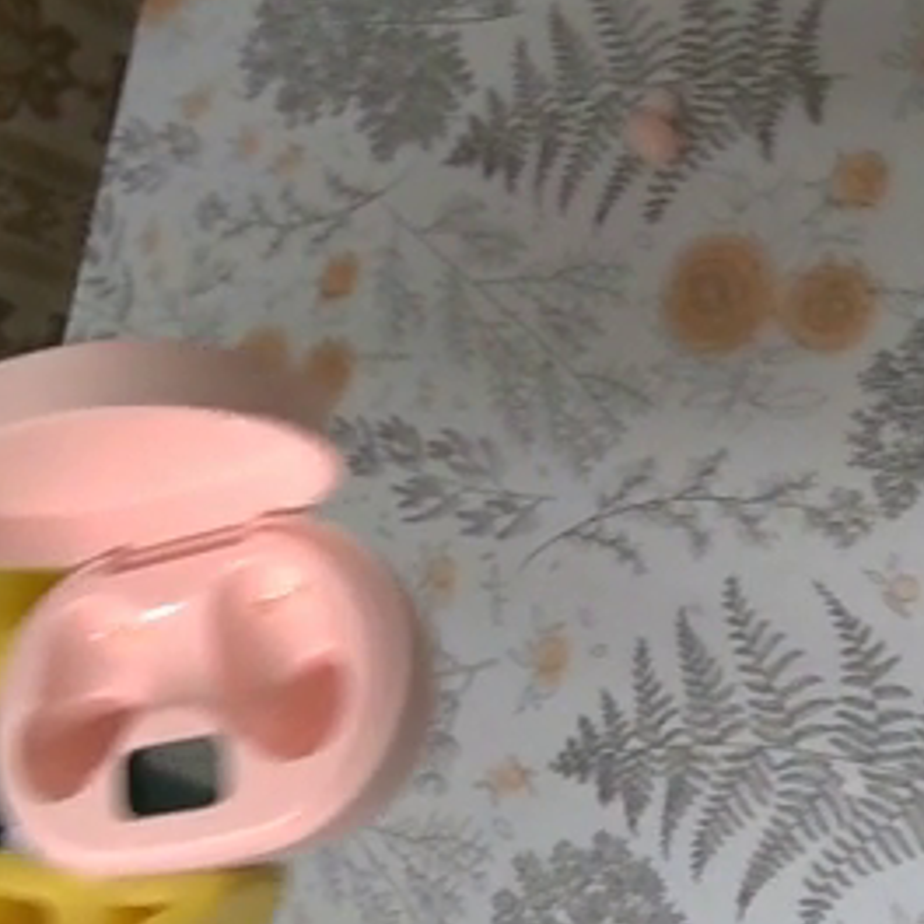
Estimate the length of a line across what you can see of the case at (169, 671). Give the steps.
Real size ≈ 6.0 cm
Endpoints: (19, 359), (261, 860)
Size in the image = √((261 - 19)² + (860 - 359)²) = 556 px
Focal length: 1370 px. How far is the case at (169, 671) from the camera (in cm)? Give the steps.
Distance = focal length · real size / size in the image = 1370 · 6.0 / 556 = 14.8 cm
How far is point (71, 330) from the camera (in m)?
0.646
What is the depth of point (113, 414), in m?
0.135
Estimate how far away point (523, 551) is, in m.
0.472
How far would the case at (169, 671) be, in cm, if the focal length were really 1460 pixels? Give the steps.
Distance = focal length · real size / size in the image = 1460 · 6.0 / 556 = 15.8 cm
